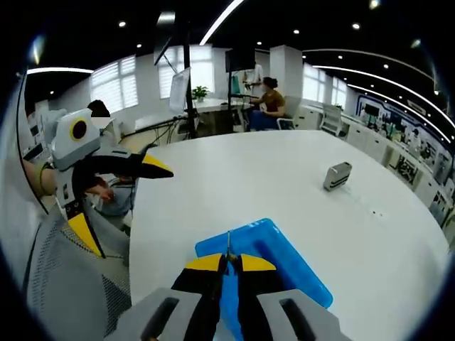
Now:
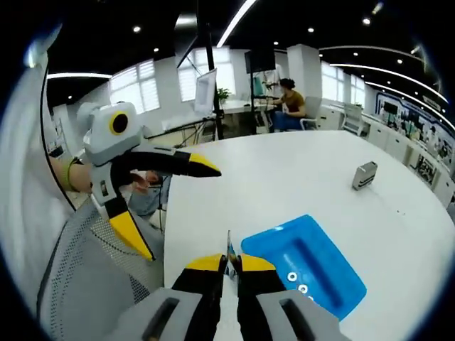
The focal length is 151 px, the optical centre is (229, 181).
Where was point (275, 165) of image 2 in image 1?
[243, 165]
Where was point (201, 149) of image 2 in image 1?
[171, 149]
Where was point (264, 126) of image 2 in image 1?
[241, 125]
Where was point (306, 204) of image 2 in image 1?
[271, 206]
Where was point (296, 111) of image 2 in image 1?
[275, 111]
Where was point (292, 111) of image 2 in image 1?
[271, 111]
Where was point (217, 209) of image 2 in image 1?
[181, 211]
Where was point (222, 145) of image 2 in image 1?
[194, 144]
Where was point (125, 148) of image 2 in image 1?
[85, 153]
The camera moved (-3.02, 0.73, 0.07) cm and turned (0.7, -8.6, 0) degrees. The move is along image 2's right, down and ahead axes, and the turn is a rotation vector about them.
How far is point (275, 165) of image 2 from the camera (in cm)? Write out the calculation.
In image 1: (243, 165)
Lens distortion: small
With the camera's turn undone = (243, 165) rotated by (-0.7, 8.6, 0) degrees = (266, 166)
Shift in x = 266 - 275 = -9 px, too small to triangulate
Estimated depth ≈ 45.7 cm
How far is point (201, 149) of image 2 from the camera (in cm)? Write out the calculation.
In image 1: (171, 149)
Lens distortion: small
With the camera's turn undone = (171, 149) rotated by (-0.7, 8.6, 0) degrees = (196, 152)
Shift in x = 196 - 201 = -5 px, too small to triangulate
Estimated depth ≈ 61.4 cm
